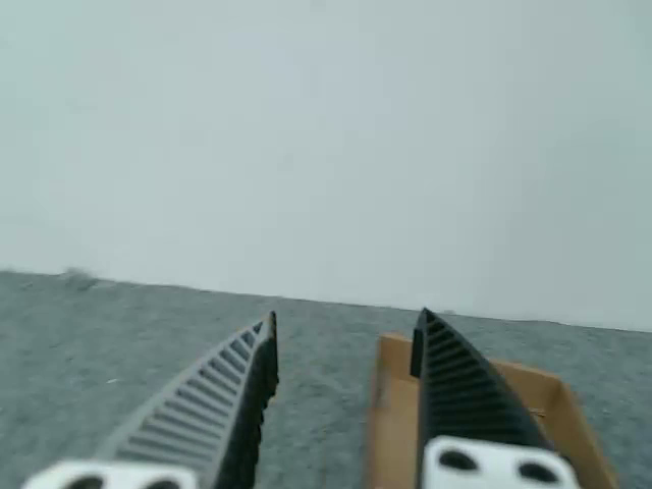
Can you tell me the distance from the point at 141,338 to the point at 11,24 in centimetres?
26.2

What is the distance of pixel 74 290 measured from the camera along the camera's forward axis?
16.24 inches

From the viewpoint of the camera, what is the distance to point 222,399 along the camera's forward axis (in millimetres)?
89

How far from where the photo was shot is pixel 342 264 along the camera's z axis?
438mm

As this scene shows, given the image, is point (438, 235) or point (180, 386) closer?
point (180, 386)

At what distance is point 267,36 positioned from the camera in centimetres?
34.5

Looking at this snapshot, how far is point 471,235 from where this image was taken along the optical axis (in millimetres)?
416

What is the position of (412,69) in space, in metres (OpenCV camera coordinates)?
(0.067, -0.135, 0.350)

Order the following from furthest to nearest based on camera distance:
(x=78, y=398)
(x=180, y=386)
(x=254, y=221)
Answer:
1. (x=254, y=221)
2. (x=78, y=398)
3. (x=180, y=386)

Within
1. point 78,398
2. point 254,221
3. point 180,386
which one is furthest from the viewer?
point 254,221

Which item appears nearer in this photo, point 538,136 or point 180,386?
point 180,386

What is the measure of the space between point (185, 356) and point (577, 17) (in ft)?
1.255

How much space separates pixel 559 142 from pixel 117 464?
39.1 cm

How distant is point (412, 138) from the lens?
0.375 meters

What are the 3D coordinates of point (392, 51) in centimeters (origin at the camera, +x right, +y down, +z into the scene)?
(5.2, -14.7, 34.5)

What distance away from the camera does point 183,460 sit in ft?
0.245

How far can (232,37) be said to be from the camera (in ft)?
1.136

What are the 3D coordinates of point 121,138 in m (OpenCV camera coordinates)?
(-0.170, -0.092, 0.389)

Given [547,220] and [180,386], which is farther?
[547,220]

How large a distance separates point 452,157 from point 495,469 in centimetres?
34.1

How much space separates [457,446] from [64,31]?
40.4 cm

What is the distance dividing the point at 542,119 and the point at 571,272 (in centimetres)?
15.2

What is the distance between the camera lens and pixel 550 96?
1.163 ft
